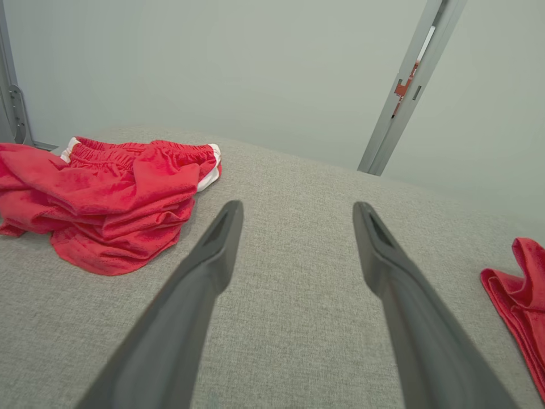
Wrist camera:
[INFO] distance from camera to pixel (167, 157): 11 inches.
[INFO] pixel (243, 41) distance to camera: 25 inches.
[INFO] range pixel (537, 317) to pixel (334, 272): 8 inches.
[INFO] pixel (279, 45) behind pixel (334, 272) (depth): 15 inches.
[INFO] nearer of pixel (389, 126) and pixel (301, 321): Pixel (301, 321).
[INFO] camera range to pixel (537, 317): 9 inches.
